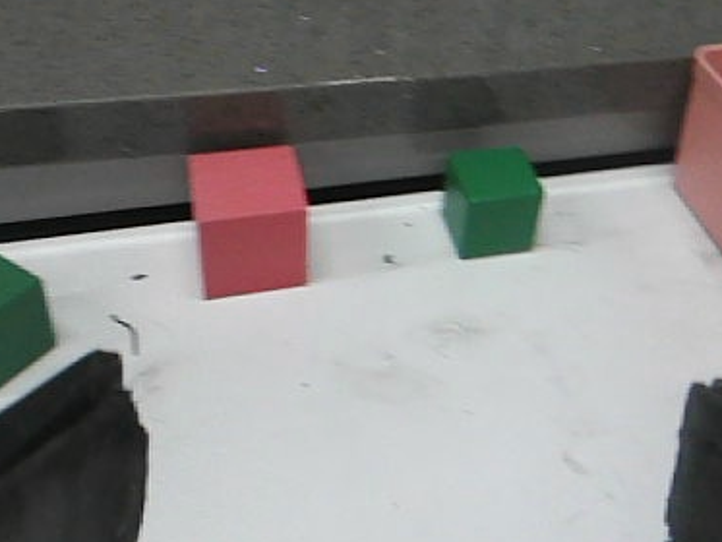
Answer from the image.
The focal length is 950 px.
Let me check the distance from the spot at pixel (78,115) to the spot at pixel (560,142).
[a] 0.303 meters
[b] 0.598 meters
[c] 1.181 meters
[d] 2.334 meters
a
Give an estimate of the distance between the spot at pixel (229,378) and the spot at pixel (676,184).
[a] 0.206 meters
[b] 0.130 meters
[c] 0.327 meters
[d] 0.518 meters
c
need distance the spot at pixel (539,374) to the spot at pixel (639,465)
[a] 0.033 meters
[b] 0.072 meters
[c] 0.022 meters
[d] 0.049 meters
b
